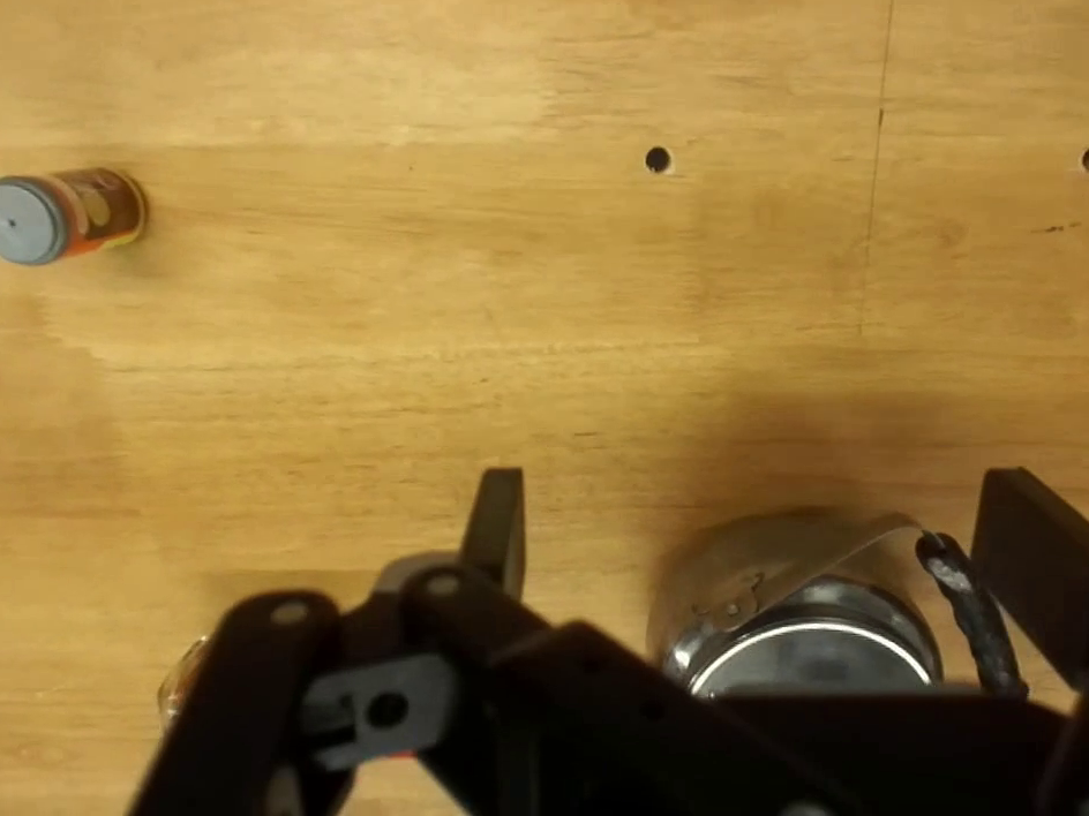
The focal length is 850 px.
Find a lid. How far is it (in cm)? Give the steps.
Position in the image: (20, 218)
Opposite edges: (21, 180), (21, 263)
Span in the image = 263 - 180 = 83 px
Physical span ~ 2.7 cm
Distance from the camera = focal length * physical span / span in the image = 850 * 2.7 / 83 = 27.7 cm
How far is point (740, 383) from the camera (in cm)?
33.9
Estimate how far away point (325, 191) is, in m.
0.318
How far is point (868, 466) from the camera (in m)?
0.351
